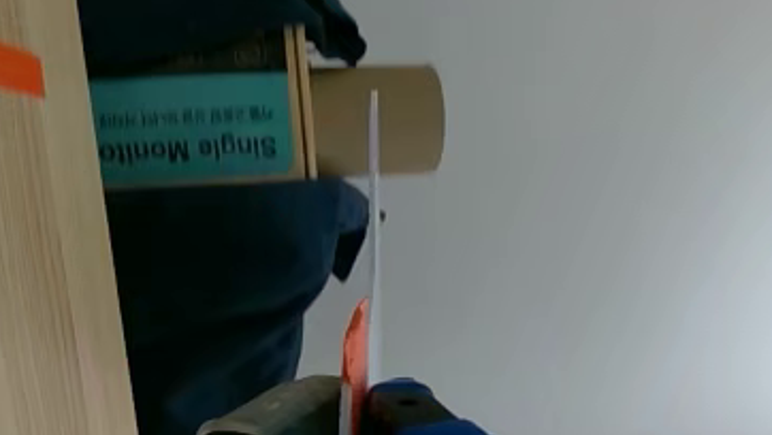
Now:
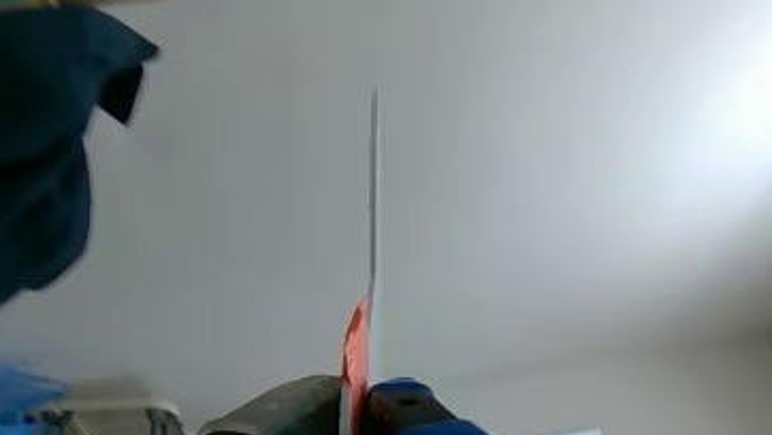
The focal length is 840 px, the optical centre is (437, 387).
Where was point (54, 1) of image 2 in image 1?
[314, 175]
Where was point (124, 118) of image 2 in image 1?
[344, 276]
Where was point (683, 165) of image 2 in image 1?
out of view
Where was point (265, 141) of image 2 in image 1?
[433, 291]
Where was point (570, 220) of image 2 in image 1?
[719, 392]
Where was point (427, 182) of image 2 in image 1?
[582, 342]
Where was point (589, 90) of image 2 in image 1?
[757, 270]
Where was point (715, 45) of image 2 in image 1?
out of view
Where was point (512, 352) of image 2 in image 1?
out of view
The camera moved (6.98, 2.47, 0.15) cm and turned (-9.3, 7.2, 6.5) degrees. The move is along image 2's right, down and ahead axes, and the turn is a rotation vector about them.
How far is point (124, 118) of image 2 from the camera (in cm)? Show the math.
In image 1: (344, 276)
Lens distortion: small
With the camera's turn undone = (344, 276) rotated by (9.3, -7.2, -6.5) degrees = (209, 147)
Parallax in x = 209 - 124 = 85 px
Pixels from centre = 209 - 437 = -228 px
Depth = (focal length * move right - pixels from centre * move ahead) / parallax = (840 * 6.98 - (-228) * 0.15) / 85 = (5863.2 - (-34.2)) / 85 = 5897.4 / 85 = 69.4 cm
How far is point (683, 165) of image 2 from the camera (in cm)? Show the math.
In image 1: out of view, so can't triangulate
Estimated depth: about 169.4 cm
